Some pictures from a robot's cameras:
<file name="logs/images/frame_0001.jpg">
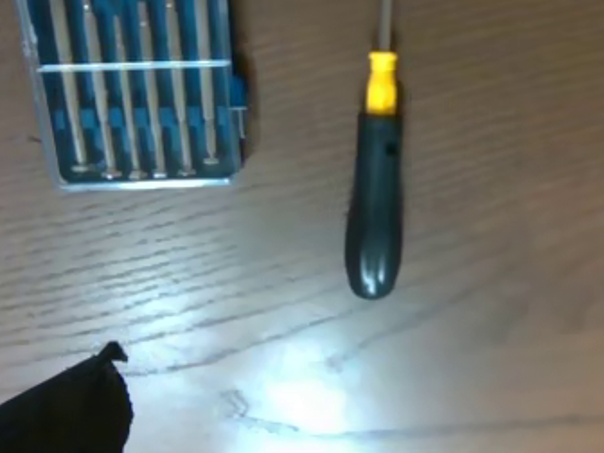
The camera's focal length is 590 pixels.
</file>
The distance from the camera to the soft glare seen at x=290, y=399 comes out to 0.28 meters.
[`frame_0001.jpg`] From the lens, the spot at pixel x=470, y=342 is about 0.26 meters away.
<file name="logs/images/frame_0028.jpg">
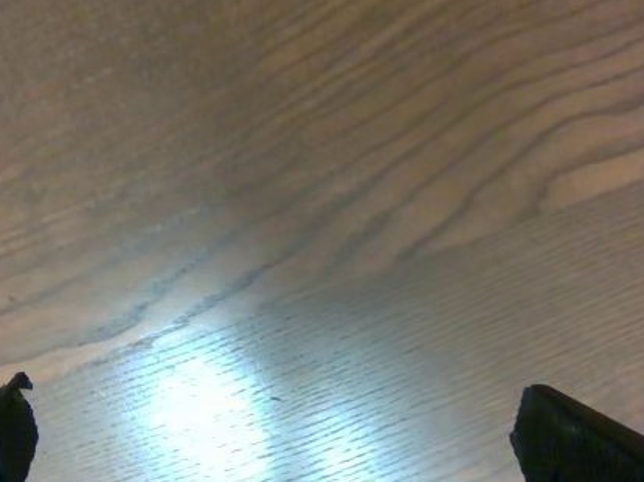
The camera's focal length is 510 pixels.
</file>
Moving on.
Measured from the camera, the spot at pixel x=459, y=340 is 0.29 meters away.
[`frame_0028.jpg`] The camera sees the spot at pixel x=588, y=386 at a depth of 0.31 meters.
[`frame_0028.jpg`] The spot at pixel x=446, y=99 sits 0.26 meters from the camera.
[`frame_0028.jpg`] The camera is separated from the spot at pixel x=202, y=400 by 0.29 meters.
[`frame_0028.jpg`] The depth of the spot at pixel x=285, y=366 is 0.29 meters.
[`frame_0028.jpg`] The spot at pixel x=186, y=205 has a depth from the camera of 0.26 meters.
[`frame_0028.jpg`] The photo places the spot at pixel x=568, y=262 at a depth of 0.29 meters.
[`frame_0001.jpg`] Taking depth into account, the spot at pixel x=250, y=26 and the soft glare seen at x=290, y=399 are 0.17 meters apart.
